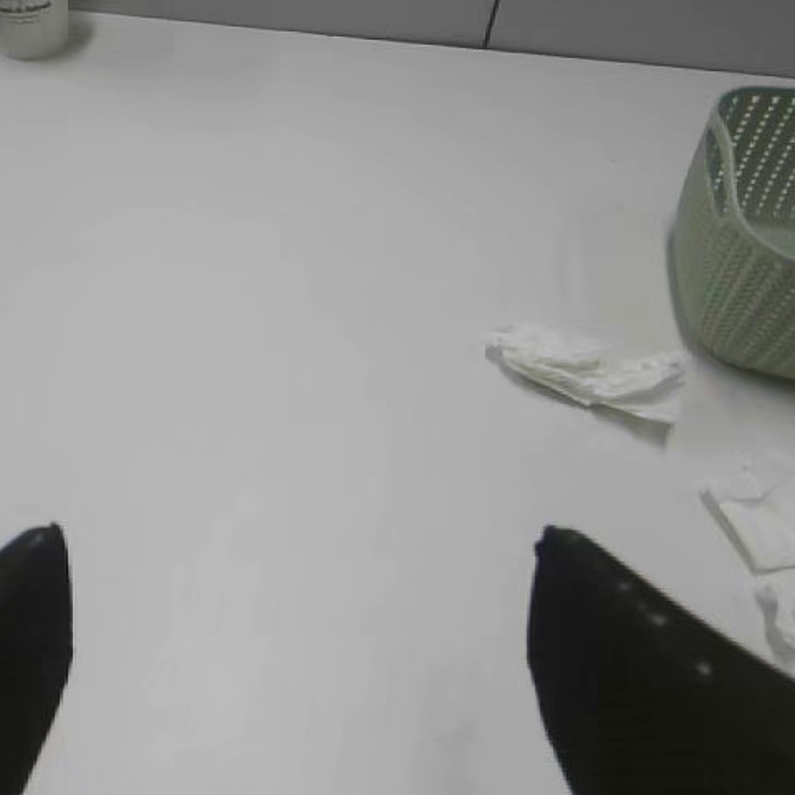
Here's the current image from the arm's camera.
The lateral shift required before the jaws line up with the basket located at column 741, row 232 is 8 inches to the right.
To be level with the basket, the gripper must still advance 11 inches.
